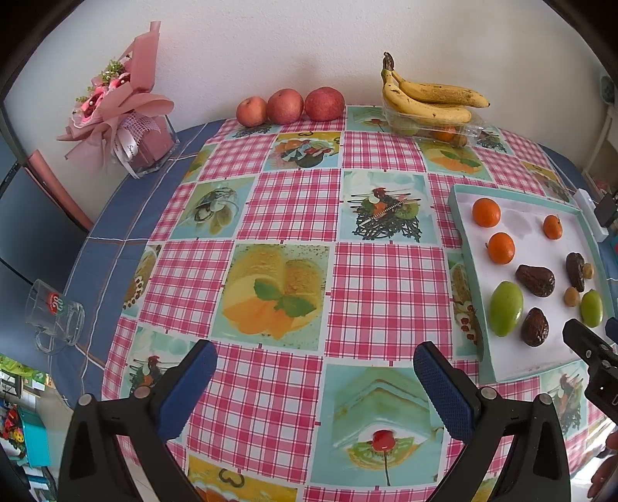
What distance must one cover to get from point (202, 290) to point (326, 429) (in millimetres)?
201

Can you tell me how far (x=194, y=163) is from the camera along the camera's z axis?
0.394 metres

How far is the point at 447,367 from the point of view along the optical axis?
7.7 centimetres

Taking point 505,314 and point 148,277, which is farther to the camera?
point 148,277

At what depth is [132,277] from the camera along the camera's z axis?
28.7cm

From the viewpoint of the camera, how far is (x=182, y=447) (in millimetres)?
168

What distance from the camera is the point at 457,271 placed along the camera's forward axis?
0.226 metres

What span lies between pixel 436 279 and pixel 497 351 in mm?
104

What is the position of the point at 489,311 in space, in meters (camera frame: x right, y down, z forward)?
(0.175, 0.039, 0.185)

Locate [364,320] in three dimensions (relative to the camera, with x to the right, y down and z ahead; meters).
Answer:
(0.049, 0.046, 0.219)

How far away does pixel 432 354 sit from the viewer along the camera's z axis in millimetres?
86

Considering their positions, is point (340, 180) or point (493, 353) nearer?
point (493, 353)

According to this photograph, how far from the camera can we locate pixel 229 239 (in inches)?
11.28

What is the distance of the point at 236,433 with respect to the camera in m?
0.176

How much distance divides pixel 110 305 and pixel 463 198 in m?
0.538

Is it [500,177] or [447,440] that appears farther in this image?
[500,177]

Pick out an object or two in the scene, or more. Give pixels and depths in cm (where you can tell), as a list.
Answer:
- pink bouquet [119, 104]
- glass mug [54, 322]
- checked tablecloth [294, 204]: 30.0 cm

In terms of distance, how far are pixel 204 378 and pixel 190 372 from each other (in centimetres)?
1.3
